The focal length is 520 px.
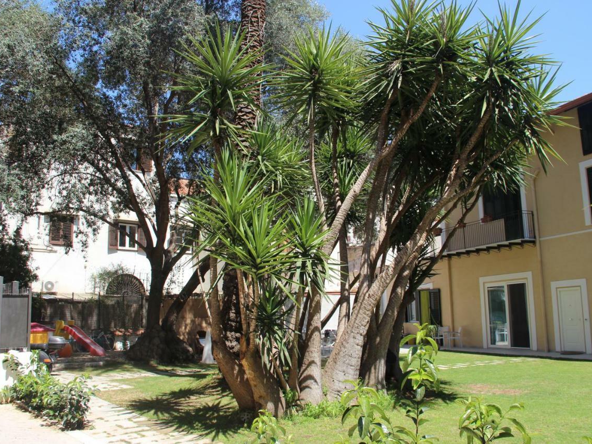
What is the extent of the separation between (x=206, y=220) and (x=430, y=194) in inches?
235

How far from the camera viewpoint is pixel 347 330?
330 inches

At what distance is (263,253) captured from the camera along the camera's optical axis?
252 inches

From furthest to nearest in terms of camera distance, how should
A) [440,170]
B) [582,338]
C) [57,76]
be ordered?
[582,338], [57,76], [440,170]

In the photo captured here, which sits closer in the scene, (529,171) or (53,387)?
(53,387)

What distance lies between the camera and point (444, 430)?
690 cm

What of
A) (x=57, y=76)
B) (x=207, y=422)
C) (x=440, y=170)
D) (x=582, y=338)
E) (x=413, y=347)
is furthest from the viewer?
(x=582, y=338)

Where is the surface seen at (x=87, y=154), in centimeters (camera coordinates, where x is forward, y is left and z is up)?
(1422, 564, 182)

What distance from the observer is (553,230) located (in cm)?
1821

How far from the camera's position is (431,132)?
9477 mm

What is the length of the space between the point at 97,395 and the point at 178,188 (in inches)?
308

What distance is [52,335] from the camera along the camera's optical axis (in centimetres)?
1684

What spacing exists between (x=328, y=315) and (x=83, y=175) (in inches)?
378

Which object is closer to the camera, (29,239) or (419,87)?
(419,87)

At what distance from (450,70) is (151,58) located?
8.44m

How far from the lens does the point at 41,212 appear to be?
51.8 ft

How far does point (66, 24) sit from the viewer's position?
546 inches

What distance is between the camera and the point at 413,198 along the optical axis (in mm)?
9441

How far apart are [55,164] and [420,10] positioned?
1098 cm

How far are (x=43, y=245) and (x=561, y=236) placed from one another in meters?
23.3

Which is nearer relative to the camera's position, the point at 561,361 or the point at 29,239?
the point at 561,361

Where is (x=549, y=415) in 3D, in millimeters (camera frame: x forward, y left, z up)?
(7621, -3714, -2829)

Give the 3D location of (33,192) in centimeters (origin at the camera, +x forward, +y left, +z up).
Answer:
(1444, 722, 80)
